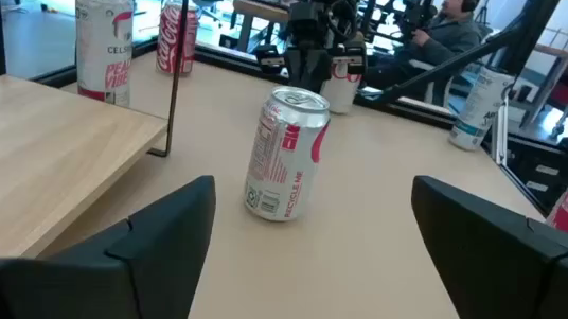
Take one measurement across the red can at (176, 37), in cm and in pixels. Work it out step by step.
True span ~ 6.5 cm
Edges: (158, 36), (195, 40)
Apparent span = sqrt((195 - 158)**2 + (40 - 36)**2) = 37 px
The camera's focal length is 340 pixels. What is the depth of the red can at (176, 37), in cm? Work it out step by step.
Depth = focal length * true span / apparent span = 340 * 6.5 / 37 = 59.7 cm
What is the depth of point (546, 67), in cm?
310.0
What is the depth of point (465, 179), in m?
0.546
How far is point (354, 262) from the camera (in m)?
0.327
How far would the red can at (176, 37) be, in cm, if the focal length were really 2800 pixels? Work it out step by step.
Depth = focal length * true span / apparent span = 2800 * 6.5 / 37 = 491.9 cm
